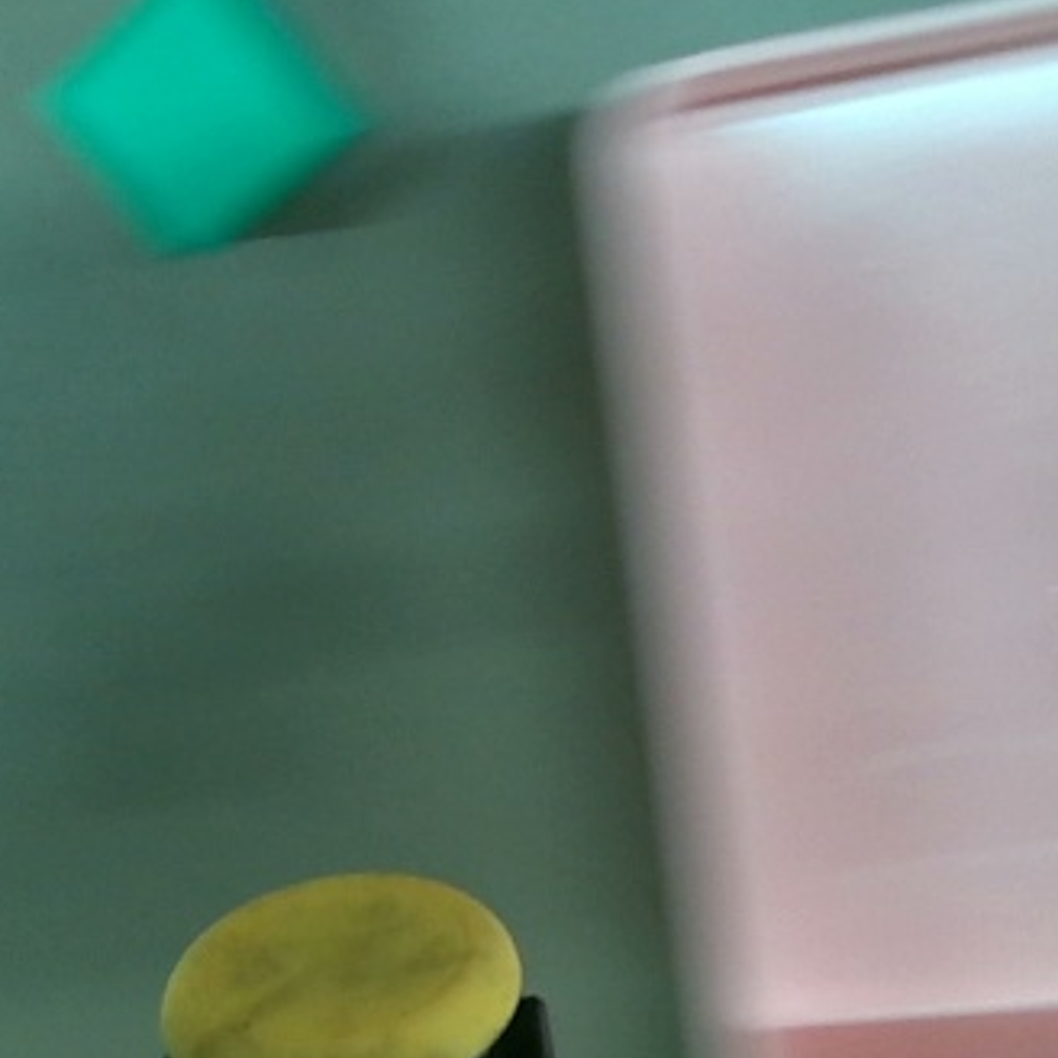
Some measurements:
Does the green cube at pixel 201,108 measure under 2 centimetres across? No
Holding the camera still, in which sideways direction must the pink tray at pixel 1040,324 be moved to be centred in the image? left
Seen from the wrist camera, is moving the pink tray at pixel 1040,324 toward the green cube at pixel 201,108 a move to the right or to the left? left
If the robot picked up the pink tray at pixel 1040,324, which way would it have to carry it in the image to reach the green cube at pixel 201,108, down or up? up
